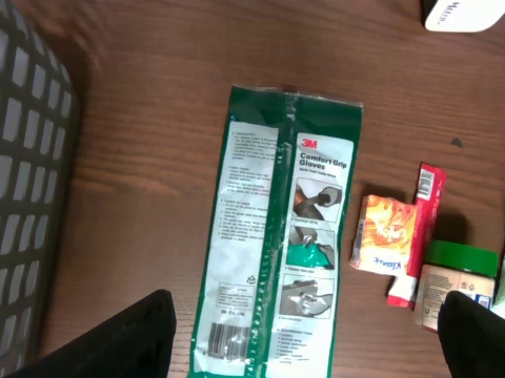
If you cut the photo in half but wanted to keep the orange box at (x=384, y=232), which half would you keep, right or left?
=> Right
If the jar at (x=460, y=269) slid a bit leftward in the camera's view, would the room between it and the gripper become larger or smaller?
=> Smaller
